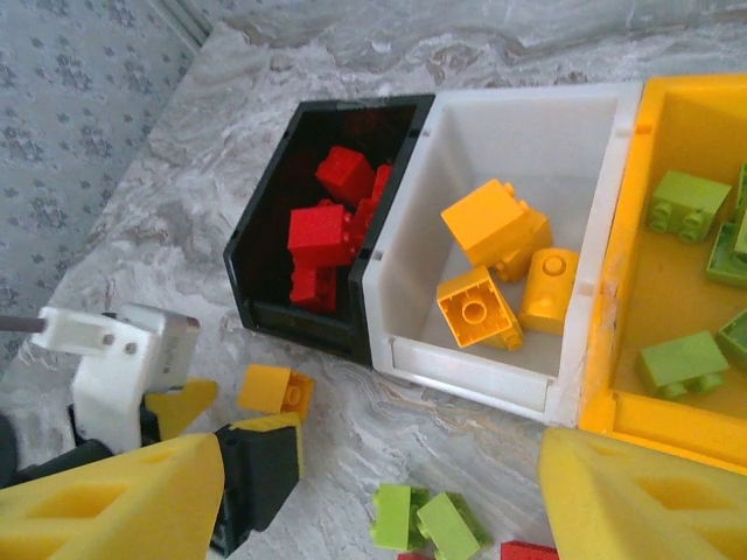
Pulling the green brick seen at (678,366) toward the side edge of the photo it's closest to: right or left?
Right

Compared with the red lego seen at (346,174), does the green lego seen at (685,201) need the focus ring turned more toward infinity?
No

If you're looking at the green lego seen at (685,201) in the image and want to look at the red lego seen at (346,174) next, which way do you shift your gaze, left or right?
Left

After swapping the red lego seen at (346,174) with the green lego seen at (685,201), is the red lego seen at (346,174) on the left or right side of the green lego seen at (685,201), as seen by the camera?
Right

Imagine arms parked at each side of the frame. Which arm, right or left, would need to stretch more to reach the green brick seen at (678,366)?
Left

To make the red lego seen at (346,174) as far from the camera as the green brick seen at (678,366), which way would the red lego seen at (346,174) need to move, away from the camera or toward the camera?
Toward the camera

